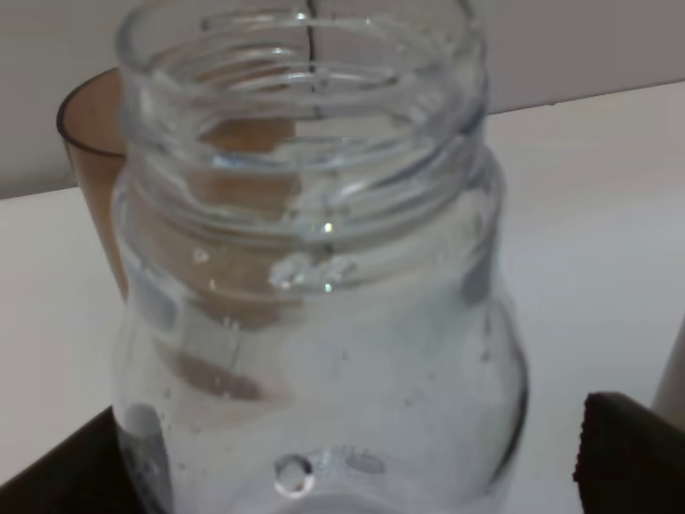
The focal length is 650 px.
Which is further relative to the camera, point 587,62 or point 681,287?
point 587,62

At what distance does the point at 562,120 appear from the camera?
1.162ft

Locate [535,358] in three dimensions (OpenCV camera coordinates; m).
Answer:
(0.065, 0.035, 0.219)

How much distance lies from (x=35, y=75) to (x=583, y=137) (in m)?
0.272

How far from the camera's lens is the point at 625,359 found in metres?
0.217

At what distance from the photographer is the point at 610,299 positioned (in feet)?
0.787

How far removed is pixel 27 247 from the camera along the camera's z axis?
27.5 cm

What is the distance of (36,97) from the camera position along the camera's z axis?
0.318 metres

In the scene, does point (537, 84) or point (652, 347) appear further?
point (537, 84)

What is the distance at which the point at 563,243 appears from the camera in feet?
0.878

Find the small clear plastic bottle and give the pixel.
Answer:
(311, 269)

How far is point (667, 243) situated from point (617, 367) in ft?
0.260

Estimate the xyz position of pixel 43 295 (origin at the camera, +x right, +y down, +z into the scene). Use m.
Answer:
(-0.114, 0.016, 0.251)

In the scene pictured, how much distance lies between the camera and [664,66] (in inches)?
15.17

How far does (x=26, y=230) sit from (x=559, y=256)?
0.738 ft

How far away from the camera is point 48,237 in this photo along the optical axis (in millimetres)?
281

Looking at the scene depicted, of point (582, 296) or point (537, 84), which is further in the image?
point (537, 84)

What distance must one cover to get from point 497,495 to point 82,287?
0.169m
